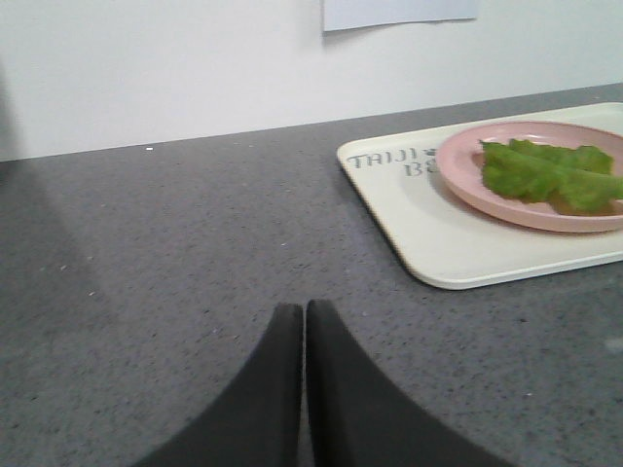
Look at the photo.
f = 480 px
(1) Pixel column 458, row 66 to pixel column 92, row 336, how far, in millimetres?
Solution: 558 mm
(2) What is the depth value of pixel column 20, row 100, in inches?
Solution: 22.9 in
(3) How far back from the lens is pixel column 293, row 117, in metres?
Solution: 0.651 m
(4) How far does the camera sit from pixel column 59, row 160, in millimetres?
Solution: 591 mm
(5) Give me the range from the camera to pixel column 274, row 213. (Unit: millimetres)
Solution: 451 mm
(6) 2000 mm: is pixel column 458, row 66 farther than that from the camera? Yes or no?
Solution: no
